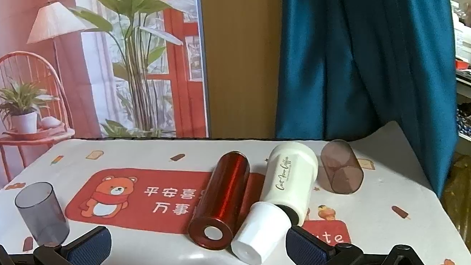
If the cup had been mistakenly moved to exactly where the red tumbler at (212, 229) is, which way would it need to go back in the image, right or left? Left.
With the photo rotated by two full turns, is the red tumbler to the right or left of the cup? Right.
